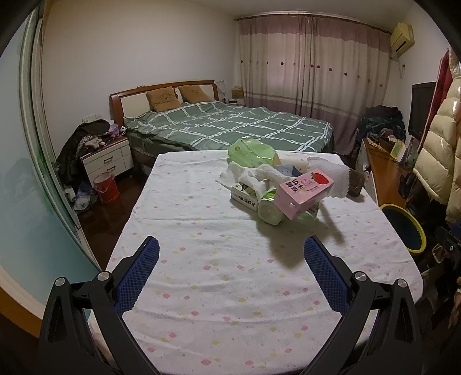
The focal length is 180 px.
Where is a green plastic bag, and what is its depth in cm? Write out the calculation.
Pixel: (251, 153)
Endpoints: (228, 152), (275, 152)
Apparent span = 275 - 228 = 47 px
Physical span ≈ 14.0 cm
Depth = focal length * physical span / apparent span = 180 * 14.0 / 47 = 53.6 cm
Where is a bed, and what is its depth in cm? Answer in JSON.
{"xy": [230, 127], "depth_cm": 155.8}
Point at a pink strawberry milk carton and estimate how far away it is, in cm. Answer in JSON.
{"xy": [304, 195], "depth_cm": 25.8}
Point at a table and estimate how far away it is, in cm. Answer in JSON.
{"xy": [219, 260], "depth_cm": 26.0}
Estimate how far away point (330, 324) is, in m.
0.155
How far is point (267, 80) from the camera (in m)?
2.799
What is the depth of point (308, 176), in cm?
29.4
